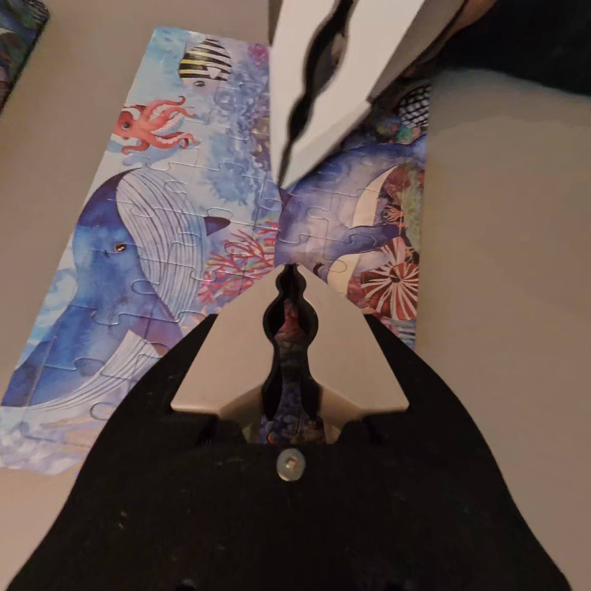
Which of these is closer to the viewer: the surface at (472, 8) or the surface at (519, 190)?
That's the surface at (472, 8).
How far back from the lens is the surface at (562, 13) in cm? Round it.
Somewhere near 17cm.
I'm checking: the surface at (210, 239) further than 20cm from the camera? (Y/N)
N
